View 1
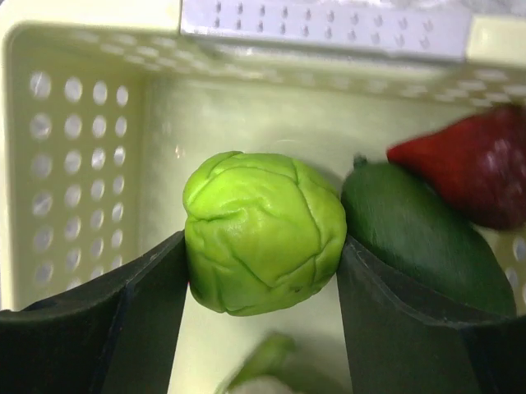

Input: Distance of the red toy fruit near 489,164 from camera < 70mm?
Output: nope
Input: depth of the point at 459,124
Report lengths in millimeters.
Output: 142mm
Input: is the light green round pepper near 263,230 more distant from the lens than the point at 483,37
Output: yep
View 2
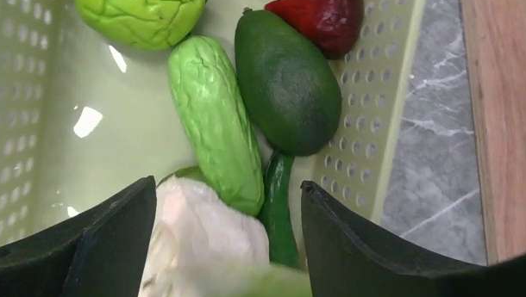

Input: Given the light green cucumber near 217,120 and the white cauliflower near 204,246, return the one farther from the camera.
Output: the light green cucumber
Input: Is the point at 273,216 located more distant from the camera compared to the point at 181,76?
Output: yep
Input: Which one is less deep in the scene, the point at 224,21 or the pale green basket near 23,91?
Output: the pale green basket near 23,91
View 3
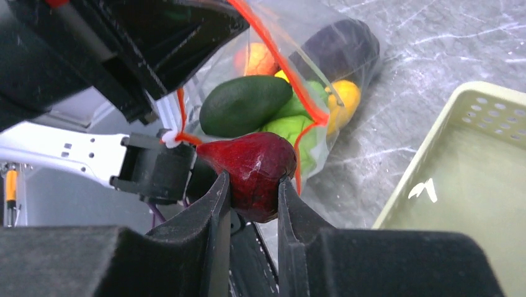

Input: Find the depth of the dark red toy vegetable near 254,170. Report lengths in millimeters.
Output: 132mm
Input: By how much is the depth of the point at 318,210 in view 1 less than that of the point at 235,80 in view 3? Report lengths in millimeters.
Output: 140mm
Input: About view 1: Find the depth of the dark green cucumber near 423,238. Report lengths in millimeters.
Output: 132mm
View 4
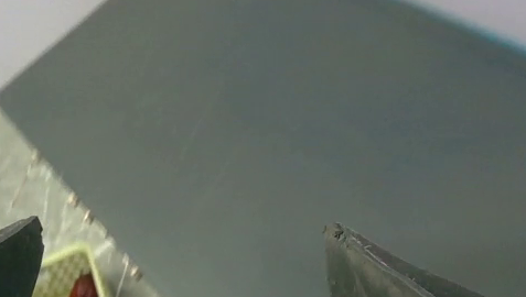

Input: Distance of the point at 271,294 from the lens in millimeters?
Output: 288mm
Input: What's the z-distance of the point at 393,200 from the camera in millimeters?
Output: 309mm
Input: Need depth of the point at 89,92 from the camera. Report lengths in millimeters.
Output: 409mm
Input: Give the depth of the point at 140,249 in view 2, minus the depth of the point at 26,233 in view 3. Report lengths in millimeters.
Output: 93mm
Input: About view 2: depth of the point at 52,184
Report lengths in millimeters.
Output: 241mm
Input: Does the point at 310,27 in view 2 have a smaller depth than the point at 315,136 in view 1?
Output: nope
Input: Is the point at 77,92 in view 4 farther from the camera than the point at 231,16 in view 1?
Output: yep
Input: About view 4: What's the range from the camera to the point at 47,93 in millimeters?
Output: 418mm
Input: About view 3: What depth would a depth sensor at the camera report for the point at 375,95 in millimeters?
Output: 359mm
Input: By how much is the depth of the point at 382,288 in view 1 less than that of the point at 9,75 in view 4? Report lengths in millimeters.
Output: 714mm
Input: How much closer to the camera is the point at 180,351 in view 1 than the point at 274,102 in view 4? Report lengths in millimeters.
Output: 145mm
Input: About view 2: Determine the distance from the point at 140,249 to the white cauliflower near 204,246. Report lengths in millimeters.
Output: 66mm
